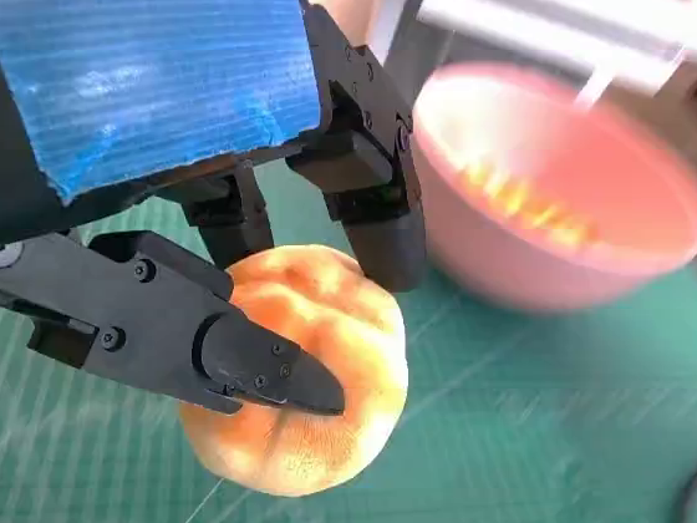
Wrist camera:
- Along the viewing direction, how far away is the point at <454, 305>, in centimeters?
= 34.0
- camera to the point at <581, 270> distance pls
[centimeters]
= 27.9
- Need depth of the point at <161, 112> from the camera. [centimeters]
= 5.9
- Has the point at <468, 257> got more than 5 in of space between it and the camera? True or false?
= true
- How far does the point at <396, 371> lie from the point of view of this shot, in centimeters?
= 12.5
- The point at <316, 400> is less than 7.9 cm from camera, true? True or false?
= false
